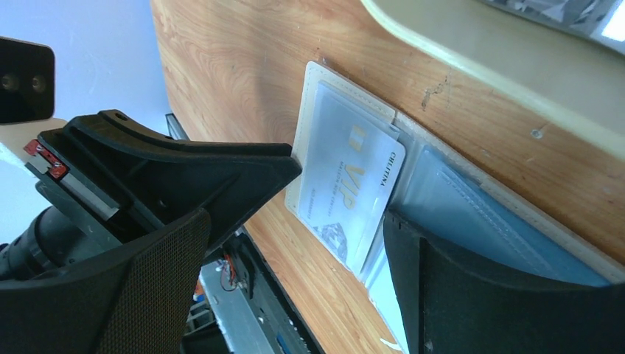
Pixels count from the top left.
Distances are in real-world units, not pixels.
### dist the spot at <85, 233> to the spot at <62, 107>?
They're about 49.6 cm apart.

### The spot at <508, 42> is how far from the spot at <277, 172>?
Approximately 14.1 cm.

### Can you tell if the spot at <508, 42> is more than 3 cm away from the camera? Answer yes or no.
Yes

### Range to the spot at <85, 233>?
16.2 cm or so.

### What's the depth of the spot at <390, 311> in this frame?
16.3 cm or so.

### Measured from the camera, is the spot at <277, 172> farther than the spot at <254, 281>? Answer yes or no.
No

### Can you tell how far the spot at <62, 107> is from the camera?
52.8 cm, roughly.

